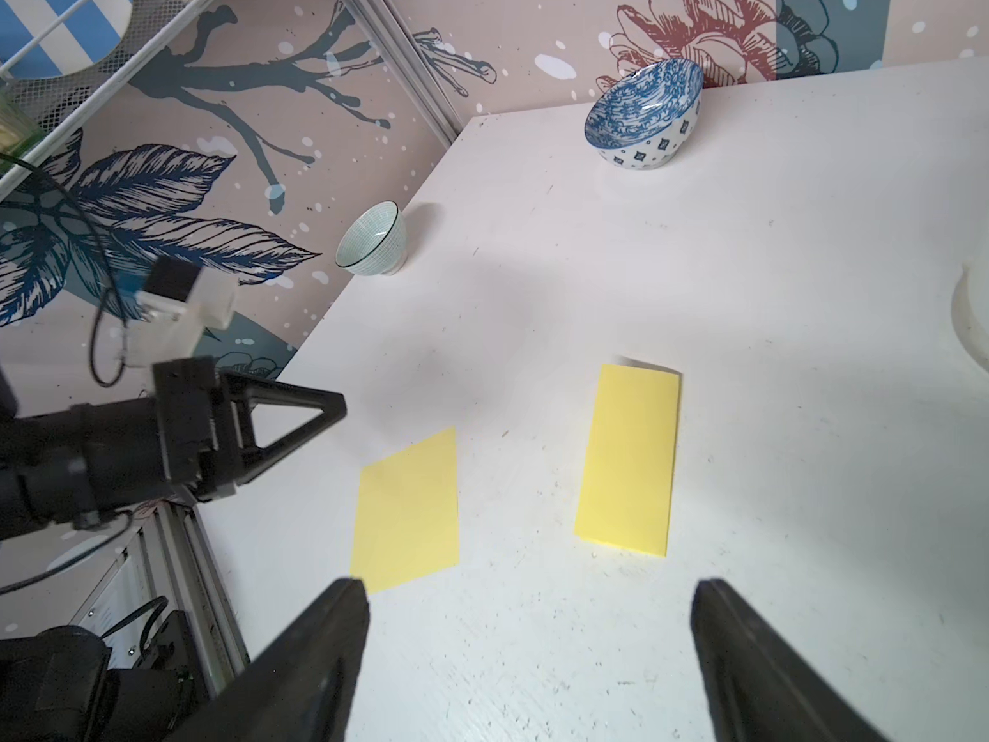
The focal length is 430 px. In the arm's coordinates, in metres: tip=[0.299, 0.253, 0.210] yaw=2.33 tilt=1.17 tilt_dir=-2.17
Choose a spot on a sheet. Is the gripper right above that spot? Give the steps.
Sheet: pixel (409, 512)
Going straight down, the gripper lands at: (694, 667)
Offset right in the image ≈ -0.224 m
Offset up in the image ≈ 0.112 m
Image right, in the arm's axes = (cos(yaw), sin(yaw)) = (cos(2.33), sin(2.33)) = (-0.688, 0.725)
Image up, in the arm's axes = (-sin(yaw), cos(yaw)) = (-0.725, -0.688)
Move = offset right · image right + offset up · image up = -0.224 · (-0.688, 0.725) + 0.112 · (-0.725, -0.688) = (0.073, -0.239) m
Target = tip + move = (0.299, 0.253) + (0.073, -0.239) = (0.372, 0.014) m
Distance to move = √(0.073² + (-0.239)²) = 0.250 m
Lined up (within 0.02 m)? 0.250 ≥ 0.02, so no
